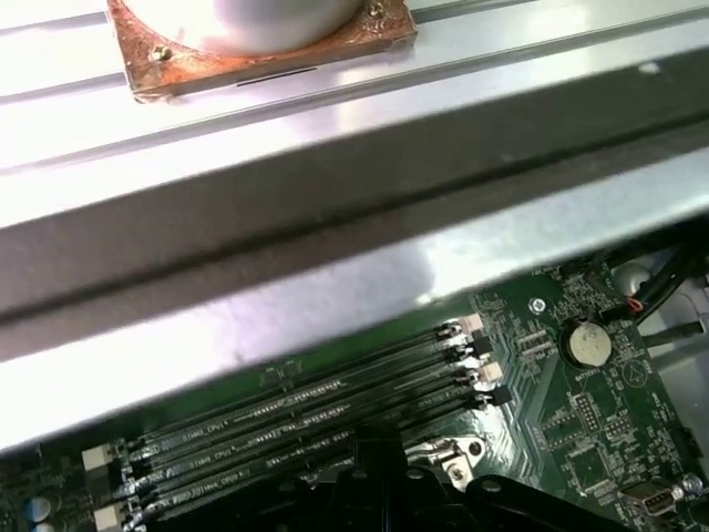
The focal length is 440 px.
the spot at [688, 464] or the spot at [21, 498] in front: spot at [21, 498]
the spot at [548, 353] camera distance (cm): 19.8
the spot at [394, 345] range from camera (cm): 18.8
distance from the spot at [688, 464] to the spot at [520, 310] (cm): 9.9
